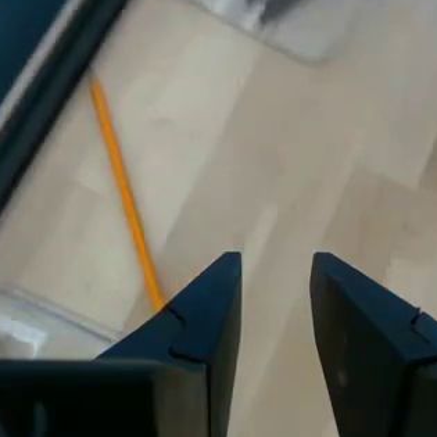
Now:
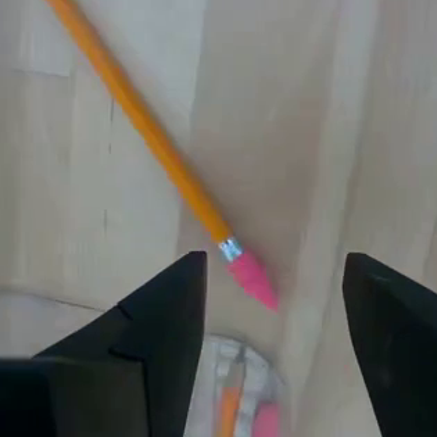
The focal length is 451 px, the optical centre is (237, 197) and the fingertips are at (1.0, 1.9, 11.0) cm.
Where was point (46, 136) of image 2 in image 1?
[72, 223]
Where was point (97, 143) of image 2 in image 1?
[101, 239]
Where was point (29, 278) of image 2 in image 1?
[23, 297]
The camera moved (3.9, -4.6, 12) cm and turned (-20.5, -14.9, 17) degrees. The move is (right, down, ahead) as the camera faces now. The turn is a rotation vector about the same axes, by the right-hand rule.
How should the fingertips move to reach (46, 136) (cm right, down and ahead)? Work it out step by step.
Match in image 1: (72, 223)
Lens distortion: small
With the camera's turn undone = (72, 223) rotated by (20.5, 14.9, -17) degrees = (183, 92)
Disparity in x = 183 - 46 = 137 px
Pixels from centre = 183 - 237 = -54 px
Depth = (focal length * move right - pixels from centre * move ahead) / disparity = (451 * 3.9 - (-54) * 12) / 137 = (1758.9 - (-648)) / 137 = 2406.9 / 137 = 17.6 cm
Right of the camera = (x - centre x) * depth / focal length = (46 - 237) * 17.6 / 451 = -7.5 cm
Down from the camera = (y - centre y) * depth / focal length = (136 - 197) * 17.6 / 451 = -2.4 cm
Offset = (right, down, depth) - fingertips = (-7.5, -2.4, 17.6) - (1.0, 1.9, 11.0) = (-8.5, -4.3, 6.6) cm
Between the fingers? no
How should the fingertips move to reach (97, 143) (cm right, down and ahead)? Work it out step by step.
Match in image 1: (101, 239)
Lens distortion: small
With the camera's turn undone = (101, 239) rotated by (20.5, 14.9, -17) degrees = (214, 98)
Disparity in x = 214 - 97 = 117 px
Pixels from centre = 214 - 237 = -23 px
Depth = (focal length * move right - pixels from centre * move ahead) / disparity = (451 * 3.9 - (-23) * 12) / 117 = (1758.9 - (-276)) / 117 = 2034.9 / 117 = 17.4 cm
Right of the camera = (x - centre x) * depth / focal length = (97 - 237) * 17.4 / 451 = -5.4 cm
Down from the camera = (y - centre y) * depth / focal length = (143 - 197) * 17.4 / 451 = -2.1 cm
Offset = (right, down, depth) - fingertips = (-5.4, -2.1, 17.4) - (1.0, 1.9, 11.0) = (-6.4, -4.0, 6.4) cm
Between the fingers? no
